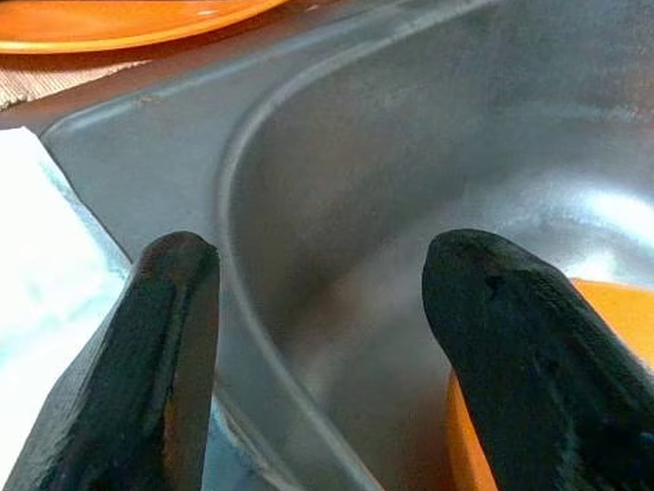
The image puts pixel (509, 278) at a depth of 8.3 cm.
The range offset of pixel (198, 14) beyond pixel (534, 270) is 13.5 cm.
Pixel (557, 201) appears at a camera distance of 40.6 cm.
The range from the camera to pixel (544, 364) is 7.3 cm.
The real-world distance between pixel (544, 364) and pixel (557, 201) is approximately 36.3 cm.
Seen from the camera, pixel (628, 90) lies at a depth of 36.7 cm.
